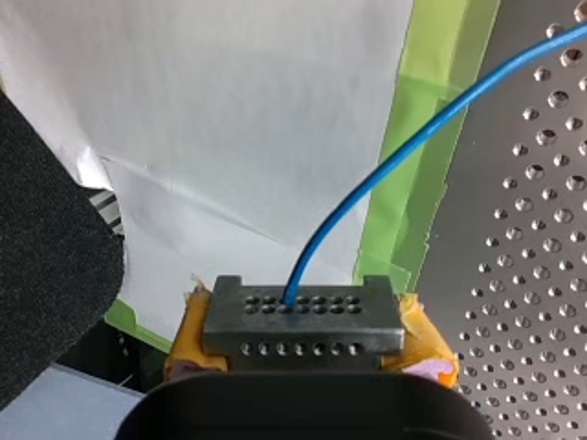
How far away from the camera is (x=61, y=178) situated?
1.744 ft

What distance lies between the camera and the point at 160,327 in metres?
0.58

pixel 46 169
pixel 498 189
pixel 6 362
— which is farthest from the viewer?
pixel 46 169

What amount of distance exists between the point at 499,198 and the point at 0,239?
409mm

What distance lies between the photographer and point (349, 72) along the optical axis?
315mm

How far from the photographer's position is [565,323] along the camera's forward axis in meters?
0.32

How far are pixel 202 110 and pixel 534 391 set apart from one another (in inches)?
11.77

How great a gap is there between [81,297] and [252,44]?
313mm

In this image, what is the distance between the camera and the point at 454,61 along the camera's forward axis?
0.28m

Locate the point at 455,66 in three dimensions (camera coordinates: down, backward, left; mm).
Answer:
(-77, -280, -81)

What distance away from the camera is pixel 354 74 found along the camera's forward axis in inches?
12.39

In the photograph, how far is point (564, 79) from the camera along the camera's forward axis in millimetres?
258

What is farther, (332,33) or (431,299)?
(431,299)

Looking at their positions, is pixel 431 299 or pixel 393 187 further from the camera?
pixel 431 299

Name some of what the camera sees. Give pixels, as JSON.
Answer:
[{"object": "perforated metal block", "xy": [342, 321]}]

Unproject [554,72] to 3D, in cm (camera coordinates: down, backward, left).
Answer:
(-6.8, -25.9, -12.1)

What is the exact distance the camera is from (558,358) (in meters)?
0.34

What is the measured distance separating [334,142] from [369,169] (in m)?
0.03
